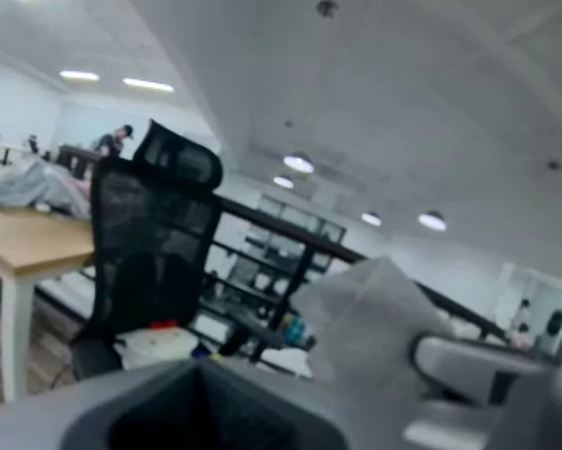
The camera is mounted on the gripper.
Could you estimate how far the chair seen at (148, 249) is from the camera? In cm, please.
Somewhere near 61.6 cm.

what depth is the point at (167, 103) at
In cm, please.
The camera is 489.4 cm from the point at (167, 103).

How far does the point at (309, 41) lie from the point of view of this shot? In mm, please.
Its depth is about 2873 mm.

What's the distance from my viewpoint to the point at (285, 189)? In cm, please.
Roughly 705.1 cm.

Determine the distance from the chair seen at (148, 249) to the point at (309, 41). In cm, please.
~344.9 cm

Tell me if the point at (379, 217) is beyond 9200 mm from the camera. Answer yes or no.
No

